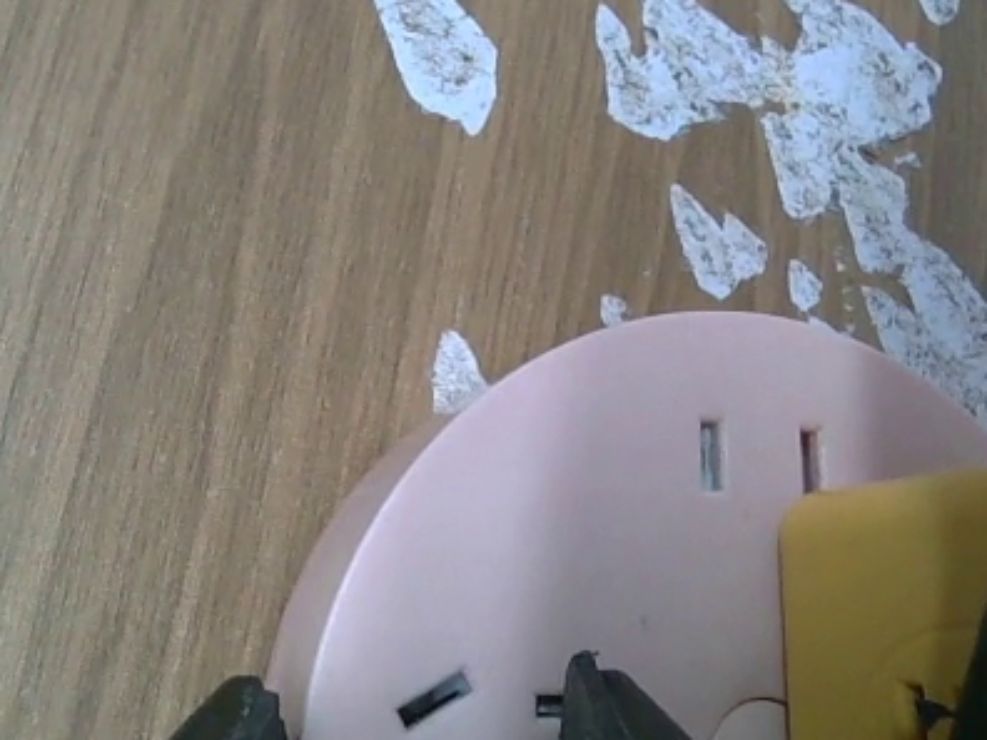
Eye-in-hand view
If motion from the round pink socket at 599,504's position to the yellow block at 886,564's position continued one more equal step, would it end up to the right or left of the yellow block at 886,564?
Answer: right
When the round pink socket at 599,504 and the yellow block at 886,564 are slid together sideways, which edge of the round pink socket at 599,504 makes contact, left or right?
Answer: right
